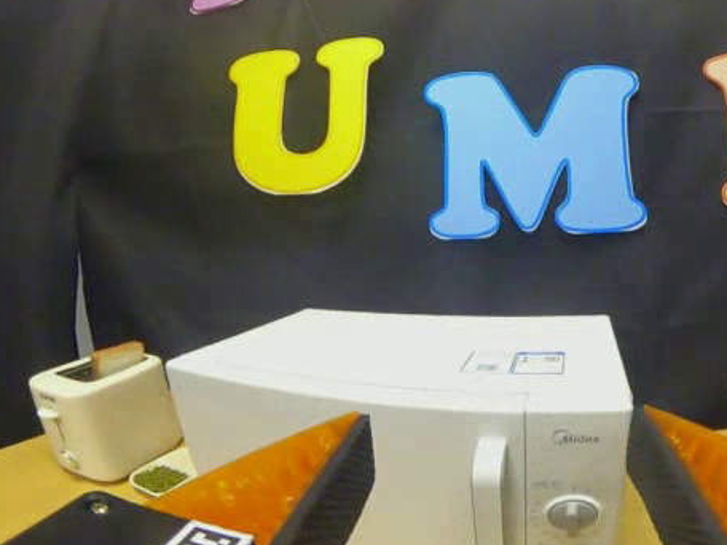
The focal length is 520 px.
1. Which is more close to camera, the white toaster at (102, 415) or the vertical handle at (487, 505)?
the vertical handle
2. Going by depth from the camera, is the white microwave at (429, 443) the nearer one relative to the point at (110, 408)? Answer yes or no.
yes
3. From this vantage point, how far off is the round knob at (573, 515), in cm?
32.2 centimetres
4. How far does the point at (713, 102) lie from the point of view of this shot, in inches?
23.6 inches
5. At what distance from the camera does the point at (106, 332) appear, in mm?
1088 millimetres
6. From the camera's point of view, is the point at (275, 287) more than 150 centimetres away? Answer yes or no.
no
